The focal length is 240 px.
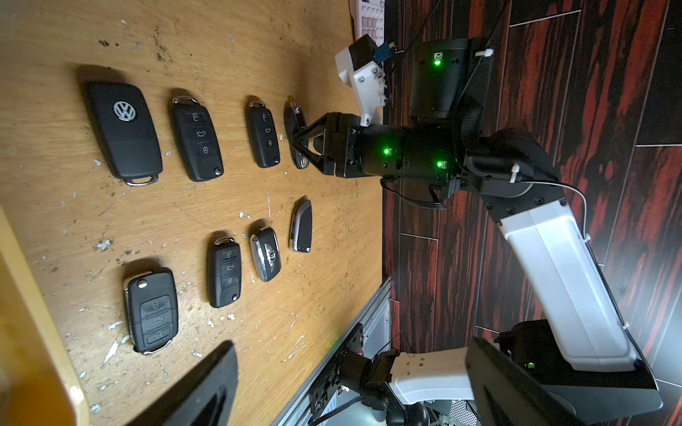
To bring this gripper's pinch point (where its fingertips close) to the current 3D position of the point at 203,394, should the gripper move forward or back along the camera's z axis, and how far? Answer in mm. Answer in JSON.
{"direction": "back", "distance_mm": 18}

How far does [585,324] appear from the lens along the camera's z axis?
0.777 feet

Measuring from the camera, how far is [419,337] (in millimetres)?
769

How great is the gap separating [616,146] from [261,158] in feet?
2.095

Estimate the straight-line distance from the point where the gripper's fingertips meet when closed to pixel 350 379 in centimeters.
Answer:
47.3

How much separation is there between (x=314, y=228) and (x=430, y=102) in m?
0.274

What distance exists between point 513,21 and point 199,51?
1.916 feet

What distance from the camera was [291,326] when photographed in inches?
15.45

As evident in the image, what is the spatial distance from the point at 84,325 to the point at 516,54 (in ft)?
2.425

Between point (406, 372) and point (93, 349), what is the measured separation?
1.357 ft

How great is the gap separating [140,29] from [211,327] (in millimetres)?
270

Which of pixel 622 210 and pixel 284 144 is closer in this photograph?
pixel 284 144

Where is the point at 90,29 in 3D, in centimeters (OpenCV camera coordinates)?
(-18.1, -12.2, 16.7)

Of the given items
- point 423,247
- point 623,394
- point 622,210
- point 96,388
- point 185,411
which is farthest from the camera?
point 423,247

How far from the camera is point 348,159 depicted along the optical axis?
27.6 centimetres

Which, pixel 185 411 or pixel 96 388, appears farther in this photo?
pixel 96 388

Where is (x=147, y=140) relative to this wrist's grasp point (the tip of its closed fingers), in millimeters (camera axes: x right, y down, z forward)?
(-159, -106, 93)

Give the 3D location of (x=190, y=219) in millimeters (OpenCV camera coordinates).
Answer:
(-159, 4, 238)

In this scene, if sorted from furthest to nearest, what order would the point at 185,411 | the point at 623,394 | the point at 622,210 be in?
the point at 622,210 → the point at 623,394 → the point at 185,411

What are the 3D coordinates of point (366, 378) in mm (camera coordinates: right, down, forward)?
(33, 303, 475)

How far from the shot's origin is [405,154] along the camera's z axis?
0.810ft

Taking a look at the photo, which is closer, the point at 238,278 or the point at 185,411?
the point at 185,411

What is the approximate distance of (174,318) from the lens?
0.219 meters

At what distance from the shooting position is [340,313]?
1.765ft

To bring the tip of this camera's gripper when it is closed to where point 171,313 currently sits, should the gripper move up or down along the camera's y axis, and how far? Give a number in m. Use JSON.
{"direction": "down", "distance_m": 0.033}

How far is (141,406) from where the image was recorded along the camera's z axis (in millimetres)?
217

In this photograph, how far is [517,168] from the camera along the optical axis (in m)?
0.203
